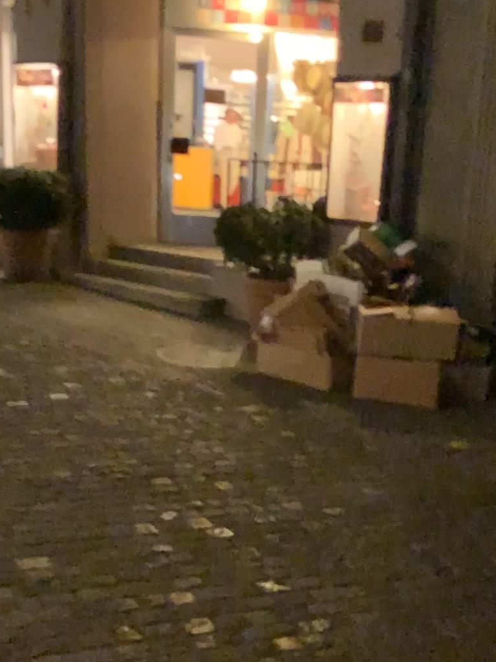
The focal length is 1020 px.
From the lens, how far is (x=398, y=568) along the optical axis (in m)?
3.62

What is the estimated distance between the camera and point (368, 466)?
4.80m

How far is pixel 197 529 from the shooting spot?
12.5 ft

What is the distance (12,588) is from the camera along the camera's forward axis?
126 inches

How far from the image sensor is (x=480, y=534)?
160 inches
